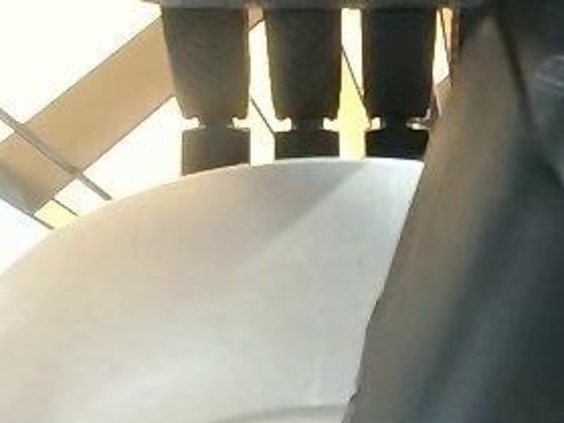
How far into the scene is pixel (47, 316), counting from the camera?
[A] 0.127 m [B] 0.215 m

[A] 0.127 m

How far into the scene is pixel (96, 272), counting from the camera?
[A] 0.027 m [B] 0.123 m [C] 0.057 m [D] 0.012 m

[B] 0.123 m

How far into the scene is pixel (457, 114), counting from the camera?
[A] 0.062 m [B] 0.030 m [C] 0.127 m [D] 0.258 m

[A] 0.062 m

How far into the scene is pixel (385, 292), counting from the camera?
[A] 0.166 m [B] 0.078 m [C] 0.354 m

[B] 0.078 m

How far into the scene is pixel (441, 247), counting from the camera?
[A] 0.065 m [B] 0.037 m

[A] 0.065 m

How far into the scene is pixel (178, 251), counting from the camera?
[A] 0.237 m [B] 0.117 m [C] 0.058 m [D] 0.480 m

[B] 0.117 m

